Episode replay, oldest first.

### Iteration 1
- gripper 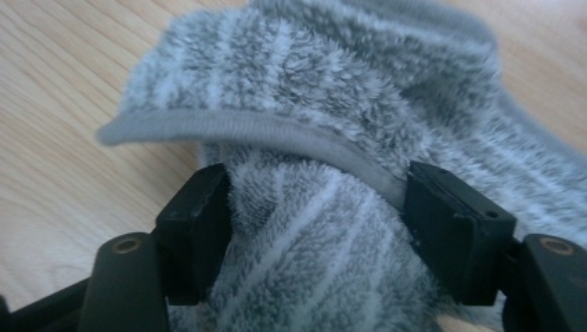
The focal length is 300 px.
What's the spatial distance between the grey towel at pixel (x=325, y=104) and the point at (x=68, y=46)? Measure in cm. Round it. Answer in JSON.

{"value_cm": 14}

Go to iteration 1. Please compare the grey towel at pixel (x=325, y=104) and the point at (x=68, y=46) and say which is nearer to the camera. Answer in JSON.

{"value": "grey towel at pixel (x=325, y=104)"}

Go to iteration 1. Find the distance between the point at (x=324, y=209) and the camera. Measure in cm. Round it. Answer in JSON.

{"value_cm": 8}


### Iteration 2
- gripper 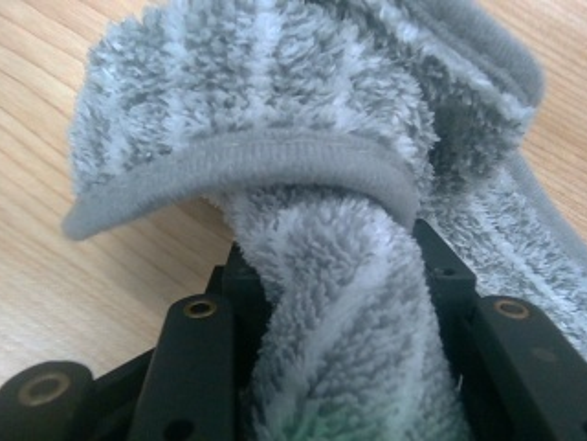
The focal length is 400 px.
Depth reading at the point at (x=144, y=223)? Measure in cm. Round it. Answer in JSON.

{"value_cm": 12}

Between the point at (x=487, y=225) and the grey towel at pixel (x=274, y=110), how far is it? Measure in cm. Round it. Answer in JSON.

{"value_cm": 6}

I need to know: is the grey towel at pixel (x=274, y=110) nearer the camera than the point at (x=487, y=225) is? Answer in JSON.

{"value": true}


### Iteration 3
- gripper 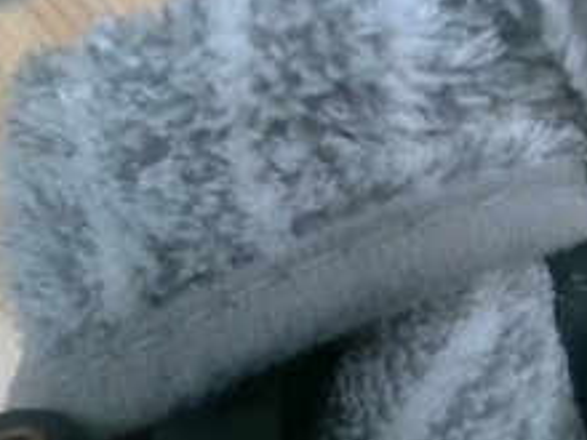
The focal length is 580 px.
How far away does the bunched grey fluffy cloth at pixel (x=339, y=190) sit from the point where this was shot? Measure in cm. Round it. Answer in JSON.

{"value_cm": 7}

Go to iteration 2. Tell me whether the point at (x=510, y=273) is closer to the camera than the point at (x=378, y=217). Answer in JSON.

{"value": false}

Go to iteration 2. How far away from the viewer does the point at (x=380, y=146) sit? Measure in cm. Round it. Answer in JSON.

{"value_cm": 7}

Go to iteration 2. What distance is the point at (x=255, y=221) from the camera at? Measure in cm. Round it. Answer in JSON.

{"value_cm": 7}

